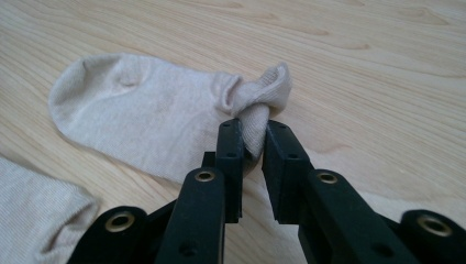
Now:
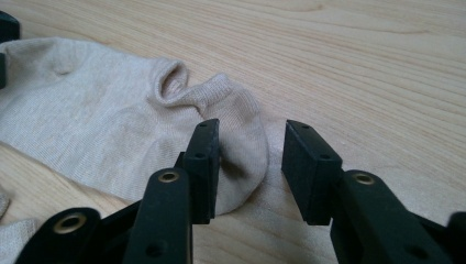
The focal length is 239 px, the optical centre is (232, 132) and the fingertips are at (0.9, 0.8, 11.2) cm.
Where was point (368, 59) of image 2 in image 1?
[416, 98]
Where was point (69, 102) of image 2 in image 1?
[144, 110]
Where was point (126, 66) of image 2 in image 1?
[188, 79]
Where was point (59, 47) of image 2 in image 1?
[126, 62]
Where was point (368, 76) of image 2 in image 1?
[417, 113]
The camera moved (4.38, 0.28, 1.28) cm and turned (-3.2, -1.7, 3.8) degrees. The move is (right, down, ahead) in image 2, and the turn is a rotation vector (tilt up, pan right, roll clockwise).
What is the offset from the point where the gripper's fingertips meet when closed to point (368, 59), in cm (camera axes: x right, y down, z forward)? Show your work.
In image 1: (416, 98)
Lens distortion: small
Without the rotation = (416, 98) rotated by (3.2, 1.7, -3.8) degrees = (426, 70)
Parallax in x = 426 − 368 = 58 px
Pixels from centre = 426 − 232 = 194 px
Depth = (focal length × move right − pixels from centre × move ahead) / parallax = (239 × 4.38 − 194 × 1.28) / 58 = (1046.82 − 248.32) / 58 = 798.5 / 58 = 13.8 cm
Right of the camera = (x − centre x) × depth / focal length = (368 − 232) × 13.8 / 239 = 7.9 cm
Down from the camera = (y − centre y) × depth / focal length = (59 − 132) × 13.8 / 239 = -4.2 cm
From the fingertips = (right, down, depth) − fingertips = (7.9, -4.2, 13.8) − (0.9, 0.8, 11.2) = (7.0, -5.0, 2.6) cm
Between the fingers? no
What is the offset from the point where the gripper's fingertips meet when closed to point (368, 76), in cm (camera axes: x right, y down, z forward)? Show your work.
In image 1: (417, 113)
Lens distortion: small
Without the rotation = (417, 113) rotated by (3.2, 1.7, -3.8) degrees = (428, 86)
Parallax in x = 428 − 368 = 60 px
Pixels from centre = 428 − 232 = 196 px
Depth = (focal length × move right − pixels from centre × move ahead) / parallax = (239 × 4.38 − 196 × 1.28) / 60 = (1046.82 − 250.88) / 60 = 795.94 / 60 = 13.3 cm
Right of the camera ≈ 7.7 cm
Down from the camera ≈ -3.2 cm
From the fingertips = (right, down, depth) − fingertips = (7.7, -3.2, 13.3) − (0.9, 0.8, 11.2) = (6.8, -4.0, 2.1) cm
Between the fingers? no
